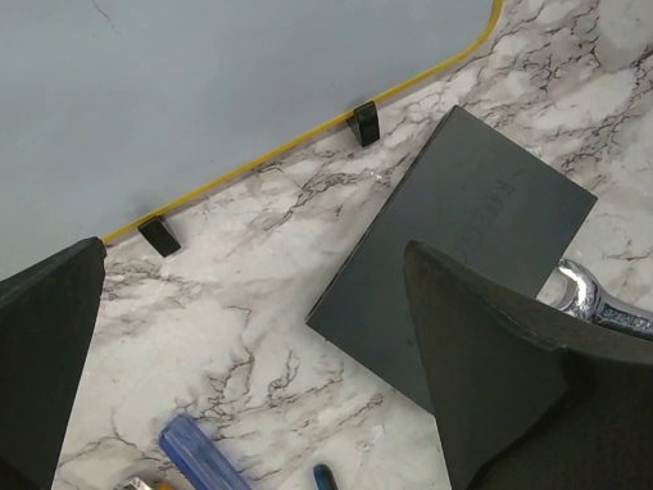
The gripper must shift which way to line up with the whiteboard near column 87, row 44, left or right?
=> Left.
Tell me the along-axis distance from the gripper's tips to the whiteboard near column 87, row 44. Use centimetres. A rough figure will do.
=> 9cm.
